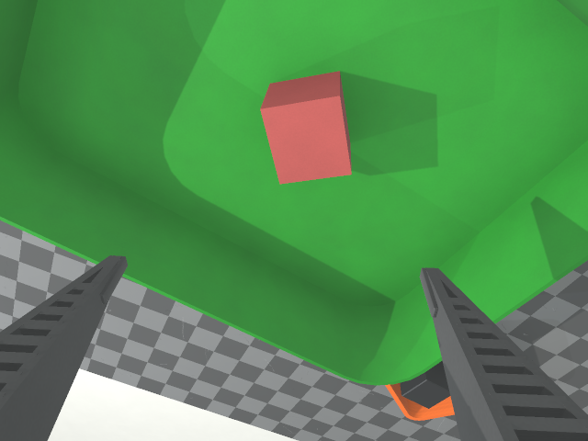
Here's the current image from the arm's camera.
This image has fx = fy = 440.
From the look of it, the bin located at 316,257 is 318 mm from the camera.
The block located at 308,128 sits 219 mm from the camera.
From the viewpoint of this photo, the point at 400,423 is 441 mm away.
The distance from the camera to the point at 219,177 comes out to 285 mm.
